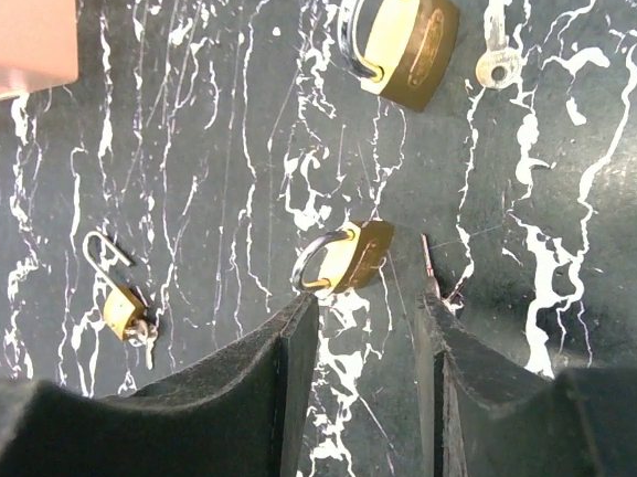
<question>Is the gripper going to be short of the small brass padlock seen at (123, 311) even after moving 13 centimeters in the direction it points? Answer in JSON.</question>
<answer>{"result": false}</answer>
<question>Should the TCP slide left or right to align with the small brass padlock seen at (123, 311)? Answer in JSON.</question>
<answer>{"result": "left"}</answer>
